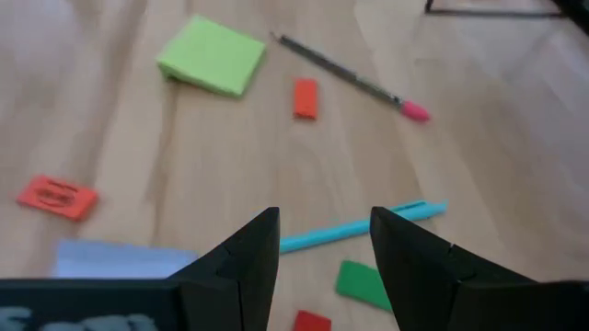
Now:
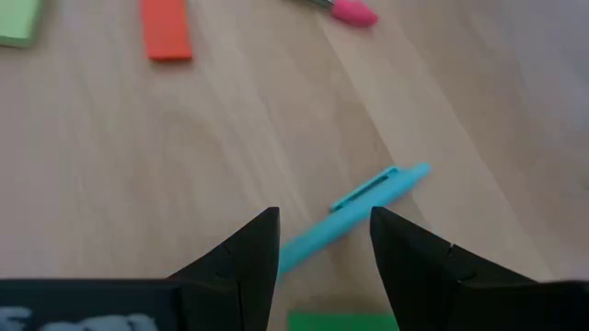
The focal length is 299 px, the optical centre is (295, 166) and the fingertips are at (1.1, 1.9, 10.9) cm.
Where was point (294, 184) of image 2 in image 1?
[360, 197]
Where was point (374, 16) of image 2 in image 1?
[428, 115]
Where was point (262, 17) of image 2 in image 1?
[360, 106]
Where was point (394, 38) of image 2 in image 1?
[440, 131]
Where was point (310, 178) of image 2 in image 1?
[370, 196]
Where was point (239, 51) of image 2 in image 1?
[343, 120]
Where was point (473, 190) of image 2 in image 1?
[478, 229]
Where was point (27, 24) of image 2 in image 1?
[241, 86]
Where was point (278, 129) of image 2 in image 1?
[356, 166]
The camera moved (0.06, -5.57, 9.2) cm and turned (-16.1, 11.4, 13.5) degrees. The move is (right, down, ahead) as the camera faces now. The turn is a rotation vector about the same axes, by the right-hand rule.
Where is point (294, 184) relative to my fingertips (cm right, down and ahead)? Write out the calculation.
Match in image 1: (360, 197)
Lens distortion: small
Corrected for the turn = (360, 197) rotated by (16.1, -11.4, -13.5) degrees = (296, 104)
Shift in y = 104 - 184 = -80 px
Pixels from centre = 104 - 166 = -62 px
Depth = (focal length · move down - pixels from centre · move ahead) / shift = (299 · (-5.57) - (-62) · 9.2) / (-80) = (-1665.43 - (-570.4)) / (-80) = -1095.03 / (-80) = 13.7 cm
Right of the camera = (x - centre x) · depth / focal length = (294 - 295) · 13.7 / 299 = 0.0 cm
Down from the camera = (y - centre y) · depth / focal length = (184 - 166) · 13.7 / 299 = 0.8 cm
Offset = (right, down, depth) - fingertips = (0.0, 0.8, 13.7) - (1.1, 1.9, 10.9) = (-1.1, -1.1, 2.8) cm
Between the fingers? no
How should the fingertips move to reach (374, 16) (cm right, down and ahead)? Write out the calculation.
Match in image 1: (428, 115)
Lens distortion: small
Corrected for the turn = (428, 115) rotated by (16.1, -11.4, -13.5) degrees = (346, 3)
Shift in x = 346 - 374 = -28 px
Pixels from centre = 346 - 295 = 51 px
Depth = (focal length · move right - pixels from centre · move ahead) / shift = (299 · 0.06 - 51 · 9.2) / (-28) = (17.94 - 469.2) / (-28) = -451.26 / (-28) = 16.1 cm
Right of the camera = (x - centre x) · depth / focal length = (374 - 295) · 16.1 / 299 = 4.3 cm
Down from the camera = (y - centre y) · depth / focal length = (16 - 166) · 16.1 / 299 = -8.1 cm
Offset = (right, down, depth) - fingertips = (4.3, -8.1, 16.1) - (1.1, 1.9, 10.9) = (3.2, -10.0, 5.2) cm
Between the fingers? no
